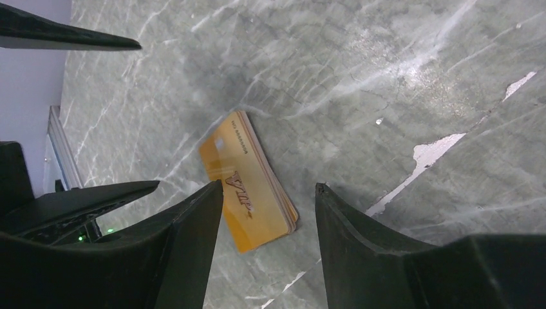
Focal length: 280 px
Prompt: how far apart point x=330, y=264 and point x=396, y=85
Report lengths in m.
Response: approximately 0.083 m

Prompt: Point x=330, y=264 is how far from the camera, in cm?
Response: approximately 10.0 cm

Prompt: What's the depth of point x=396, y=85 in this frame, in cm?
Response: approximately 12.6 cm

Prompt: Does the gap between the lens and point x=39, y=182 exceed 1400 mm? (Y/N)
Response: N

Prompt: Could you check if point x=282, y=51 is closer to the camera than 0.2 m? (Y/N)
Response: Y

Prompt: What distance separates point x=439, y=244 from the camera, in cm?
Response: approximately 12.0 cm

